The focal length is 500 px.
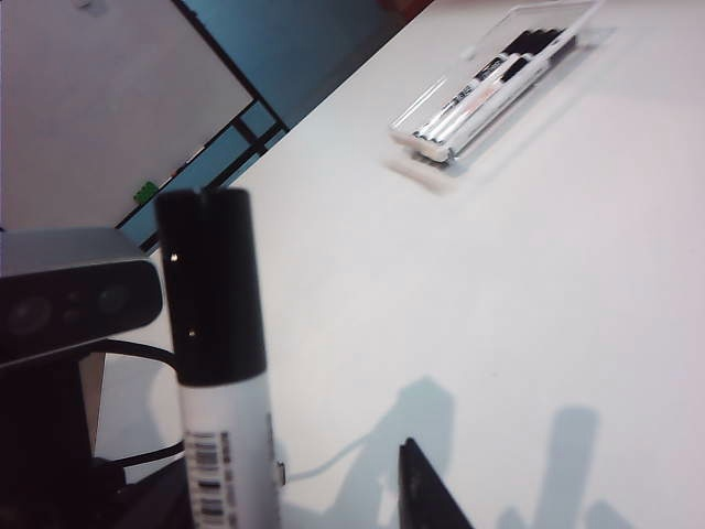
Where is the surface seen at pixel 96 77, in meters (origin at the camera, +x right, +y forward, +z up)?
(-0.817, 1.566, 0.577)

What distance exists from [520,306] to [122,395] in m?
0.376

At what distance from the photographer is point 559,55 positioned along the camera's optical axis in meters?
0.411

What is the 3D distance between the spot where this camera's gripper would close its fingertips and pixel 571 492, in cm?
14.2

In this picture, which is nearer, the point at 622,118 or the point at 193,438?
the point at 193,438

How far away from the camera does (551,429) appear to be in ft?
0.700

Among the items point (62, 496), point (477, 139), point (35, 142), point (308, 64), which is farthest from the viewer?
point (308, 64)

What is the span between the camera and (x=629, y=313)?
8.96 inches

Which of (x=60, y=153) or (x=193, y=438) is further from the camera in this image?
(x=60, y=153)

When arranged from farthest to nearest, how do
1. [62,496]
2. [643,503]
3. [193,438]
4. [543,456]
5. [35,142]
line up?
1. [35,142]
2. [543,456]
3. [643,503]
4. [62,496]
5. [193,438]

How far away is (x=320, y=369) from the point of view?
12.94 inches

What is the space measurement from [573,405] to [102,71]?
5.735 feet

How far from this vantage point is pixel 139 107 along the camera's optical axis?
1.647 meters

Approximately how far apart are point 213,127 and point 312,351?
5.258 ft

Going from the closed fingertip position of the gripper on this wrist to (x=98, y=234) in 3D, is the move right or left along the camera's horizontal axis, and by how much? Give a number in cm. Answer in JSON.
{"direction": "left", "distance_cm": 6.1}

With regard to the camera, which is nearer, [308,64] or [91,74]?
[91,74]

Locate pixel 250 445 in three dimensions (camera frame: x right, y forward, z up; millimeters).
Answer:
(-15, 72, -26)

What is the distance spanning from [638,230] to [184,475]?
0.247 metres

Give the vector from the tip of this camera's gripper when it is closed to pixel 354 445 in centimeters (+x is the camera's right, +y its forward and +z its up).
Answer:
(0.6, 17.4, -6.1)

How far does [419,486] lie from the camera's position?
8.8 centimetres

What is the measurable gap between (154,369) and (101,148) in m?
1.422

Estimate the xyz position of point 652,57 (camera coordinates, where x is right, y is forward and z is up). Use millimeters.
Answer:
(201, 343, 140)

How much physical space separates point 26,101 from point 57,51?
178 mm

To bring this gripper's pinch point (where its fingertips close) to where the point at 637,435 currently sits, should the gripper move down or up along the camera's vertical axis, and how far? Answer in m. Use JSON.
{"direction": "down", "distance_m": 0.029}

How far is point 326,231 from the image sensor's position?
456 mm

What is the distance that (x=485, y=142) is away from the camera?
39.6cm

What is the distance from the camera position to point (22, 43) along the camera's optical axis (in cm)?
145.4
